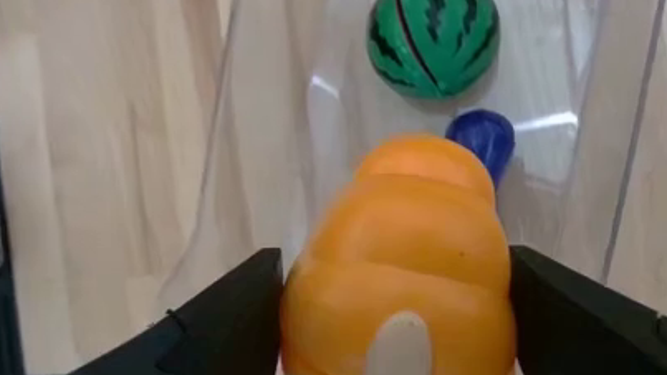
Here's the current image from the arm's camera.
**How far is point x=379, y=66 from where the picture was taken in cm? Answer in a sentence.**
Point x=379, y=66 sits 25 centimetres from the camera.

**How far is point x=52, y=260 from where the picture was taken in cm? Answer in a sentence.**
Point x=52, y=260 sits 36 centimetres from the camera.

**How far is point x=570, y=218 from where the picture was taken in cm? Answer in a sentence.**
Point x=570, y=218 sits 27 centimetres from the camera.

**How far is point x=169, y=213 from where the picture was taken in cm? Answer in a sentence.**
Point x=169, y=213 sits 33 centimetres from the camera.

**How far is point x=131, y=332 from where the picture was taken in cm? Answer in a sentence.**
Point x=131, y=332 sits 34 centimetres from the camera.

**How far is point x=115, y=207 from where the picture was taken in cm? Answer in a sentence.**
Point x=115, y=207 sits 35 centimetres from the camera.

